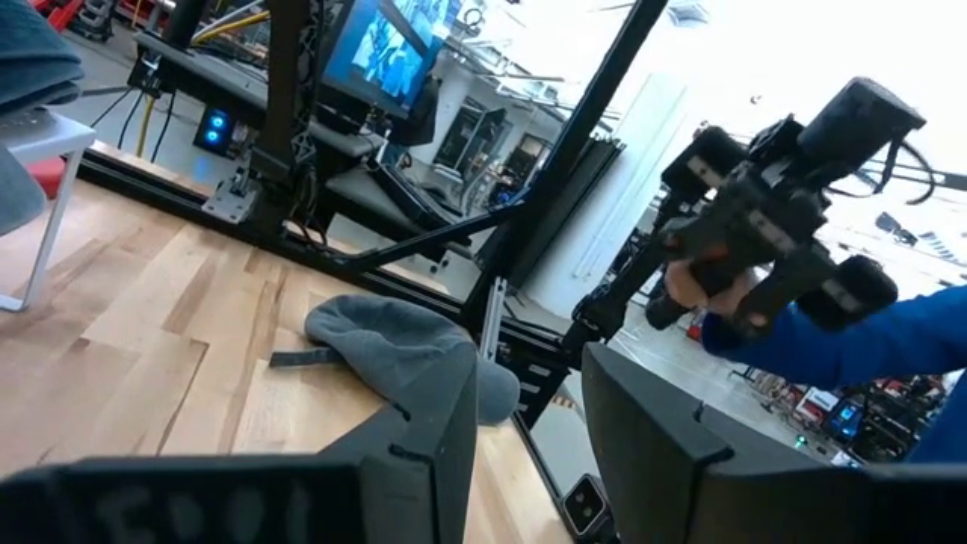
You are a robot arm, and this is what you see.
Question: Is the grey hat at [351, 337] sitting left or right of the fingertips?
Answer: Left!

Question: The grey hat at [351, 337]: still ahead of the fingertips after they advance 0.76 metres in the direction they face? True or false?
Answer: false

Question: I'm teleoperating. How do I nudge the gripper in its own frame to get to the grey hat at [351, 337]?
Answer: 0.141 metres left; 0.157 metres down; 0.319 metres forward

